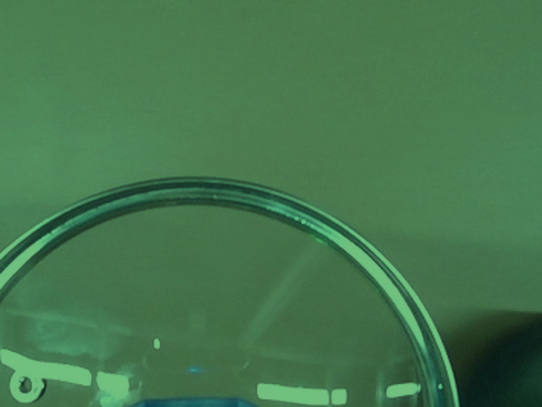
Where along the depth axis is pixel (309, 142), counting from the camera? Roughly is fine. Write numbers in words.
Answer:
Forty-four centimetres.
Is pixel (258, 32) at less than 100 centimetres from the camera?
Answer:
Yes.
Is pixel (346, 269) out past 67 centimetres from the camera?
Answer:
No.
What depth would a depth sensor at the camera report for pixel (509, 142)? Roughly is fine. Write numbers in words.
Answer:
Forty-four centimetres.
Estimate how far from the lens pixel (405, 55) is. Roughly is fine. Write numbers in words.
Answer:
Forty-four centimetres.
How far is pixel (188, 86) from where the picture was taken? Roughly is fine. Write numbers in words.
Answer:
Forty-five centimetres.
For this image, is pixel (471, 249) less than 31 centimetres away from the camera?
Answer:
No.
